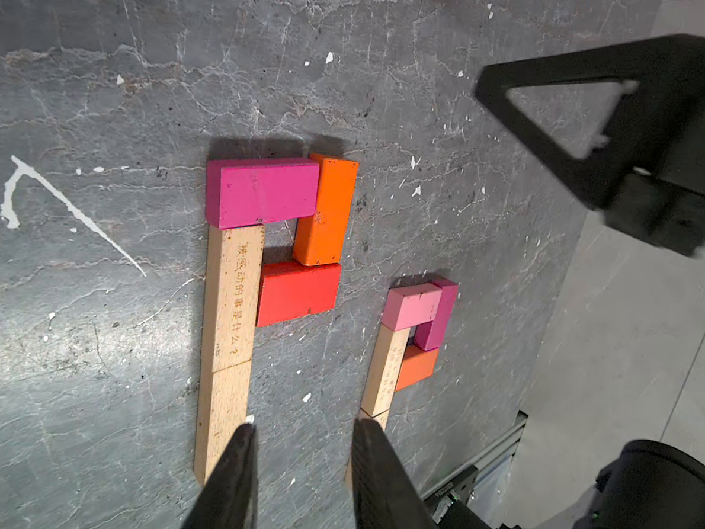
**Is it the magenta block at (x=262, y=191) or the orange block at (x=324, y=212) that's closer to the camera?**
I'd say the magenta block.

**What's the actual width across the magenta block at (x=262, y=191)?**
My estimate is 31 mm.

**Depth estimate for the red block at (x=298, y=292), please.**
Somewhere near 233 mm.

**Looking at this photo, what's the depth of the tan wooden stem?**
I'd estimate 206 mm.

